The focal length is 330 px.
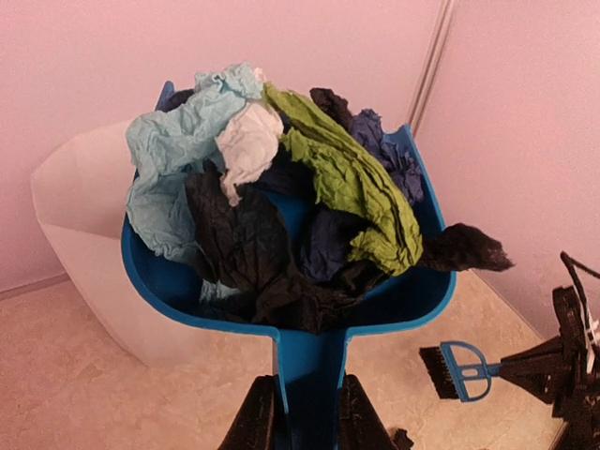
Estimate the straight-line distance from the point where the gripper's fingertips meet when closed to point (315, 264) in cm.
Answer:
4.0

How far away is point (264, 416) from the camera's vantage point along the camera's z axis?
72mm

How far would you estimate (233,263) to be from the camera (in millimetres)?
95

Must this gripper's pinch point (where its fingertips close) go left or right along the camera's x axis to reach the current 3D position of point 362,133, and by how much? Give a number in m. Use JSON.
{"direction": "right", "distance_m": 0.024}

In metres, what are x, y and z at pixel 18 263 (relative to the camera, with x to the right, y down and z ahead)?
(-0.498, 0.067, 0.432)

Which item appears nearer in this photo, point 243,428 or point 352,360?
point 243,428

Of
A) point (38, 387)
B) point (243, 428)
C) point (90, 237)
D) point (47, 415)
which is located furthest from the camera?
point (38, 387)

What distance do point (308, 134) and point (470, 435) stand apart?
529mm

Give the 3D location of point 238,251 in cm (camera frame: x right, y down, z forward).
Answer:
(-1.8, 0.8, 9.5)

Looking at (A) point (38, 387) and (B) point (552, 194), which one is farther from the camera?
(B) point (552, 194)

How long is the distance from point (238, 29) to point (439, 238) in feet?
1.51

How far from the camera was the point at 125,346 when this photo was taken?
0.38 metres

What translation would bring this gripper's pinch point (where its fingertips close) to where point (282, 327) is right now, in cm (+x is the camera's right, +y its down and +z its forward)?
(-0.7, -2.0, 0.1)

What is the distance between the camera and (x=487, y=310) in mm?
605

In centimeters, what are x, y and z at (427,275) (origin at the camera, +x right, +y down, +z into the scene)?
(5.0, 2.0, 12.3)

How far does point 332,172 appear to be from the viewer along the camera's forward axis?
4.08 inches

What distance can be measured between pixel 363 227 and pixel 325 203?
0.01 m

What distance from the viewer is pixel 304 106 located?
0.11 meters

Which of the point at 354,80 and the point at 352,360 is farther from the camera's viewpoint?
the point at 354,80

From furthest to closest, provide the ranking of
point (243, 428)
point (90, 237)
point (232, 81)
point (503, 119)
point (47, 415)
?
point (503, 119), point (47, 415), point (90, 237), point (232, 81), point (243, 428)

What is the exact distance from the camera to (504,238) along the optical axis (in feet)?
2.22

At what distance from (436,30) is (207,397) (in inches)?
34.04

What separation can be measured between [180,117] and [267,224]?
4.4 centimetres

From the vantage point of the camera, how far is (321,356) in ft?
0.30

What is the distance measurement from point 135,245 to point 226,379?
0.40 metres

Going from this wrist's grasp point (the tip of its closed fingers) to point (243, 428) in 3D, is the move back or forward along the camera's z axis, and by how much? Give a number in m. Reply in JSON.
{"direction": "back", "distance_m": 0.029}

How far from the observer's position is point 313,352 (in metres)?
0.09
